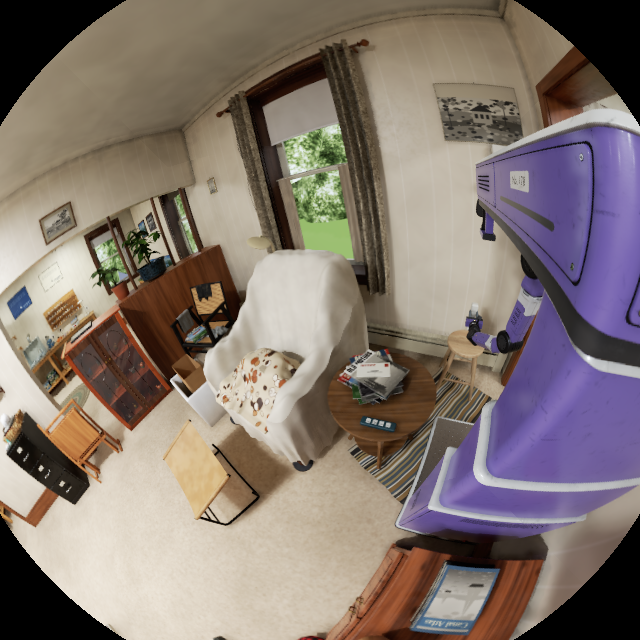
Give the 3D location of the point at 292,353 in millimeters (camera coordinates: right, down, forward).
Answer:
(-189, 230, 1531)

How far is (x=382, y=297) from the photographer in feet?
6.206

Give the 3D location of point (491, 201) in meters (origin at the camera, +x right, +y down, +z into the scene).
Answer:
(0.355, -0.246, 0.326)

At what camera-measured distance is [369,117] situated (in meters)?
1.056

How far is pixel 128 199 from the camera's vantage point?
1558 millimetres

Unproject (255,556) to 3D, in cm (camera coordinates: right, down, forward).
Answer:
(-39.3, 144.0, 78.4)

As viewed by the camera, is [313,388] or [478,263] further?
[478,263]

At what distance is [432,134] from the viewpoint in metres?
0.944

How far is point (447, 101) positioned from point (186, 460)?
9.174ft

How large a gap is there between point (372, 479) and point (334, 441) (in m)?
0.401

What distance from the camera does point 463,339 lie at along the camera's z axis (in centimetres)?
139.8

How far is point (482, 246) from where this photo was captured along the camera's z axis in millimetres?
1197

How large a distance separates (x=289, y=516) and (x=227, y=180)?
2996mm

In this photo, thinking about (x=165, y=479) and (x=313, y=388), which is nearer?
(x=313, y=388)

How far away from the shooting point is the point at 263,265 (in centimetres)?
156.3

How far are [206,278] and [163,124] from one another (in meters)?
2.062

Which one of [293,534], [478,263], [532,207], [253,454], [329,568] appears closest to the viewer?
[532,207]

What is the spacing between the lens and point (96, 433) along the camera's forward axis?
1218 mm

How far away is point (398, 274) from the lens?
66.43 inches

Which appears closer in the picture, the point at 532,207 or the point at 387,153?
the point at 532,207

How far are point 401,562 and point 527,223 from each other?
3.324ft

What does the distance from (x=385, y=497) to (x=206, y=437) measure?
1502 mm

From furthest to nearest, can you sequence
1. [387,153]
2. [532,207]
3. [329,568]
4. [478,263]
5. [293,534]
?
[478,263], [387,153], [293,534], [329,568], [532,207]
